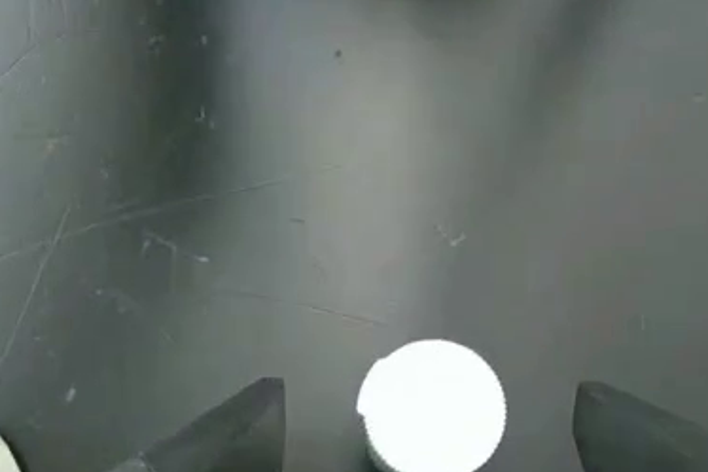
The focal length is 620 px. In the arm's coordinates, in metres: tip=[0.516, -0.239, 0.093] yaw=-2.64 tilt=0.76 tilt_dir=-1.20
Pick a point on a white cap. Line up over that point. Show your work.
White cap: pixel (430, 404)
Where the gripper would land: (433, 406)
Offset right in the picture ≈ -0.001 m
Offset up in the picture ≈ 0.000 m
Picture right, in the arm's axes = (cos(yaw), sin(yaw)) = (cos(-2.64), sin(-2.64)) = (-0.877, -0.481)
Picture up, in the arm's axes = (-sin(yaw), cos(yaw)) = (0.481, -0.877)
Move = offset right * picture right + offset up * picture up = -0.001 * (-0.877, -0.481) + 0.000 * (0.481, -0.877) = (0.001, 0.000) m
Target = tip + move = (0.516, -0.239) + (0.001, 0.000) = (0.517, -0.239) m
Distance to move = sqrt(0.001^2 + 0.000^2) = 0.001 m
Lined up to begin with (within 0.02 m)? 0.001 < 0.02, so yes
